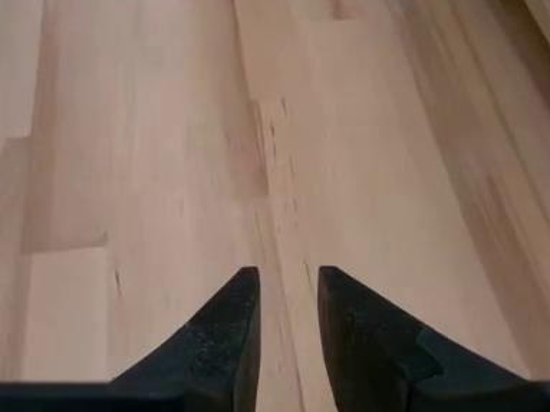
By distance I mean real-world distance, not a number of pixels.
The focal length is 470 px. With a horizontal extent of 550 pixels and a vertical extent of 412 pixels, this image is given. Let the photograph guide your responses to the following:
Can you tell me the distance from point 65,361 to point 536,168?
0.295m

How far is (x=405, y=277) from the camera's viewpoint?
26.0cm

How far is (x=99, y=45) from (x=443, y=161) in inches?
9.60

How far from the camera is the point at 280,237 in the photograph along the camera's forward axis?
26.4 centimetres

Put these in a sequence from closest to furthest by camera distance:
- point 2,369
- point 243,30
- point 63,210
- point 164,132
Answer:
point 2,369, point 63,210, point 164,132, point 243,30

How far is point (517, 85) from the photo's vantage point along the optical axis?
0.329 m

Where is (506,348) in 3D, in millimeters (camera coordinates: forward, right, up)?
(247, 120, -74)

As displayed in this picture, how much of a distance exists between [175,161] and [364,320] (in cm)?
22.2

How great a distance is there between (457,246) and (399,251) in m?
0.034

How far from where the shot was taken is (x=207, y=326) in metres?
0.074

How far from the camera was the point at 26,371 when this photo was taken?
221 millimetres

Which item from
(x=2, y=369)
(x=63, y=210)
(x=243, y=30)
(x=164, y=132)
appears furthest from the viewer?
(x=243, y=30)

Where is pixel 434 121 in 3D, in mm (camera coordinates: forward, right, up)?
(310, 104, 55)

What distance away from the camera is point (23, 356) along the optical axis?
0.734 feet

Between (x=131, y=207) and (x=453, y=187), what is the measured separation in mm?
192

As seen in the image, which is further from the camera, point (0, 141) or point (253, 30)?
point (253, 30)

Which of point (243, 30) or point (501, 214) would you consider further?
point (243, 30)

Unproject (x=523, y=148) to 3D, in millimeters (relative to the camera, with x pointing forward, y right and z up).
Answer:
(305, 159, 37)

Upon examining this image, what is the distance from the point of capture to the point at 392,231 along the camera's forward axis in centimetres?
27.2

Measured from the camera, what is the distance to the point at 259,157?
28.7 cm

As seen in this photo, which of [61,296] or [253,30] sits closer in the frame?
[61,296]

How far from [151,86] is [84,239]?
0.113m

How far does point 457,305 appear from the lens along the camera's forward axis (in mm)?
255
